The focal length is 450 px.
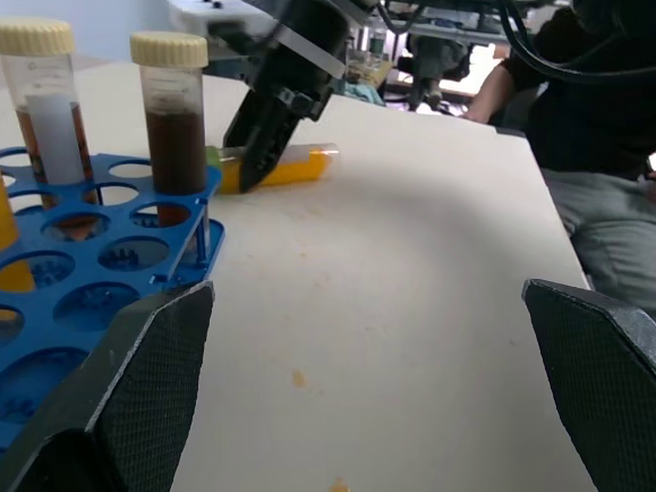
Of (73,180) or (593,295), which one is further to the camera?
(73,180)

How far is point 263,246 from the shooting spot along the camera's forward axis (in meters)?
0.284

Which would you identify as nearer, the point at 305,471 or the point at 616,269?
the point at 305,471

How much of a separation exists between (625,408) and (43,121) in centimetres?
25.1

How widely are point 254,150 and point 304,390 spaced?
19.0 cm

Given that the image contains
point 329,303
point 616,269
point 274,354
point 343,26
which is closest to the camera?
point 274,354

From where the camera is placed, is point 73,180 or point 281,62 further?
point 281,62

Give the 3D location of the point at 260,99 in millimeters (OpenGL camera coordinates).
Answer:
(-47, 103, -314)

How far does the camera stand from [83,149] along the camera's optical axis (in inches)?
9.27

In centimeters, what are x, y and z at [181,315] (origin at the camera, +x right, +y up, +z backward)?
(-2.7, -1.3, -8.2)

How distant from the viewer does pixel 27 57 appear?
0.654ft

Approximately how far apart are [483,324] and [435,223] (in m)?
0.116

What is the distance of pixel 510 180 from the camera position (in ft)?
1.448

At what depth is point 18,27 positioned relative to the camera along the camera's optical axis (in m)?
0.195

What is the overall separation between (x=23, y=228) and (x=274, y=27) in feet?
0.619

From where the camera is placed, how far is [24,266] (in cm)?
18.6

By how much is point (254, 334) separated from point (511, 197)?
289 millimetres

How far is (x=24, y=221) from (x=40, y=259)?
0.092ft

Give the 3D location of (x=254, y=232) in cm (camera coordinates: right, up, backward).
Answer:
(-4.9, 0.8, -29.7)

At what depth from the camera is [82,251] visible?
7.28 inches

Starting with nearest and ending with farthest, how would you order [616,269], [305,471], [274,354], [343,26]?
[305,471] → [274,354] → [343,26] → [616,269]

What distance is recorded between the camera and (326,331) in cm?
22.3

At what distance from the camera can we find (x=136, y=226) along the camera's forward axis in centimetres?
20.5
